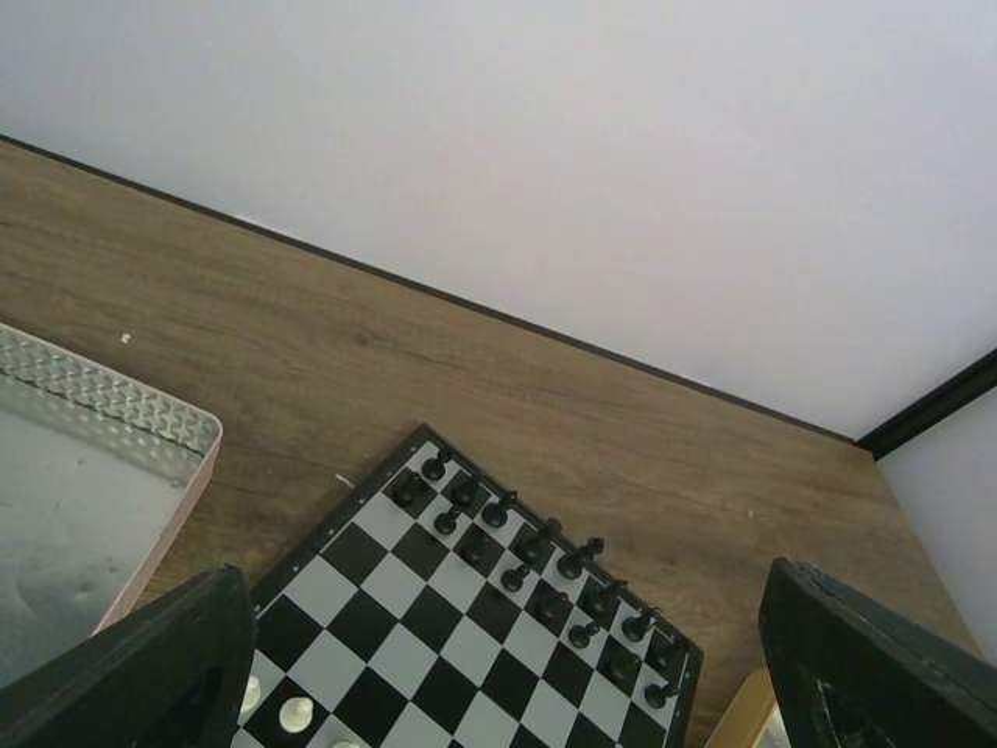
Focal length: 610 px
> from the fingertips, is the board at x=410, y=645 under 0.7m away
Yes.
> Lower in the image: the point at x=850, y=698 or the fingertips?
The point at x=850, y=698.
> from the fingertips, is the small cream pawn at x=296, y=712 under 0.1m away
No.
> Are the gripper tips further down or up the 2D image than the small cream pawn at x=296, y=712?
Up.
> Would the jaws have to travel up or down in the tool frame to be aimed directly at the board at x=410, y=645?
Down.
